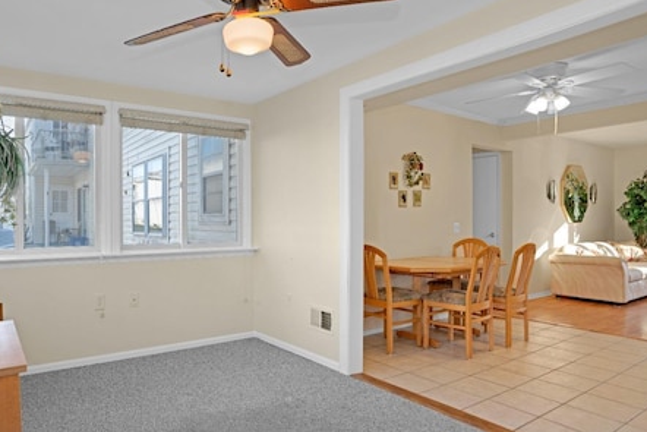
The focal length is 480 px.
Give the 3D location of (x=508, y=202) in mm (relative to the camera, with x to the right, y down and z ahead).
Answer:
(2488, -171, 6836)

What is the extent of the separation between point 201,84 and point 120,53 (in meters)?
0.88

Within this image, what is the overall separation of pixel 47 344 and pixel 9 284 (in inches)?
21.9

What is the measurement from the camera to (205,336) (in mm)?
4378

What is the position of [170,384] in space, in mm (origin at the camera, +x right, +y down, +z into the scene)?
(-1103, 1213, 3288)

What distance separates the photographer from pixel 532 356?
429cm

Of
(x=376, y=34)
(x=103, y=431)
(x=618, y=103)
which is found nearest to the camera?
(x=103, y=431)

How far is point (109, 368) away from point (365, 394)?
79.3 inches

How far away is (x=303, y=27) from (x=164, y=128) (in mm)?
1793

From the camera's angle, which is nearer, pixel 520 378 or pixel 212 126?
pixel 520 378

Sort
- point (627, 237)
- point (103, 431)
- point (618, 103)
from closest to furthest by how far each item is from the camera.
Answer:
point (103, 431) → point (618, 103) → point (627, 237)

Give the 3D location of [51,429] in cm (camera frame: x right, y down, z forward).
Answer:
(-154, 121, 250)

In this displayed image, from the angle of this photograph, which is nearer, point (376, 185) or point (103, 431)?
point (103, 431)

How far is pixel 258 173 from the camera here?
4724mm

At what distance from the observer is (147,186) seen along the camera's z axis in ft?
14.0

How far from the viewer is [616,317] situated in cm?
607

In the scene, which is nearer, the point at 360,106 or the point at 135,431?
the point at 135,431

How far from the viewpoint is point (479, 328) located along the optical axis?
16.8 feet

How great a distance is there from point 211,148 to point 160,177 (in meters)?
0.61

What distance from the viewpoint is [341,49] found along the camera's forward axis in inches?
133

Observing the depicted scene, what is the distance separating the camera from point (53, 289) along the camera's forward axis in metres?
3.55

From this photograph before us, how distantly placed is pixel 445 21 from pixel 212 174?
2.61 metres

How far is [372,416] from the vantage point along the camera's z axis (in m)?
2.90
